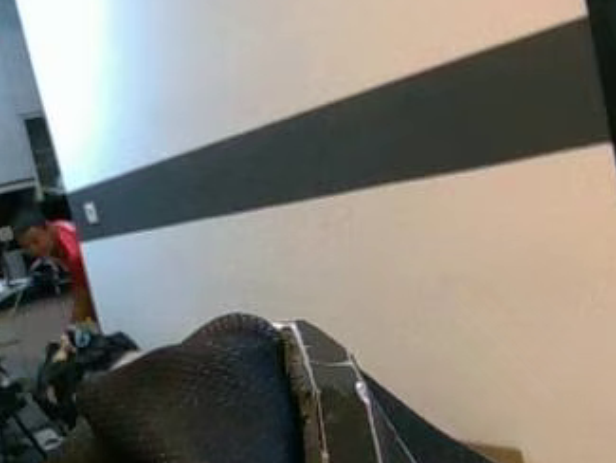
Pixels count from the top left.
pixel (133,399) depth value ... 8 cm
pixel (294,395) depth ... 9 cm
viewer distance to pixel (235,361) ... 9 cm
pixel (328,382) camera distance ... 9 cm
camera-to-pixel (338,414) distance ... 8 cm
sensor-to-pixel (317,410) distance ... 8 cm
